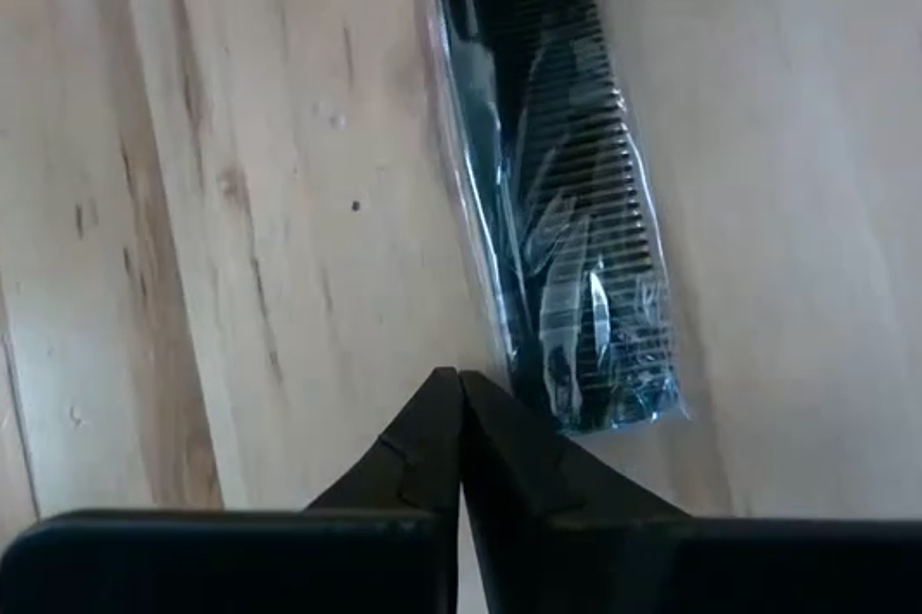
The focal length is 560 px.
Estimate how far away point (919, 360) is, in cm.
8.6
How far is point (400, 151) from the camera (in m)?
0.100
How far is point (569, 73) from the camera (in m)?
0.096
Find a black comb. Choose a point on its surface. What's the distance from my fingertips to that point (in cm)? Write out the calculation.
Where the fingertips would meet: pixel (458, 405), depth ≈ 11.0 cm
Black comb: pixel (563, 196), depth ≈ 9.6 cm
Forward = object depth - fingertip depth = 9.6 - 11.0 = -1.4 cm
Right of the fingertips ≈ 1.7 cm
Down from the fingertips ≈ -3.8 cm
Straight-line distance = sqrt(forward^2 + right^2 + down^2) = sqrt((-1.4)^2 + 1.7^2 + (-3.8)^2) = 4.4 cm
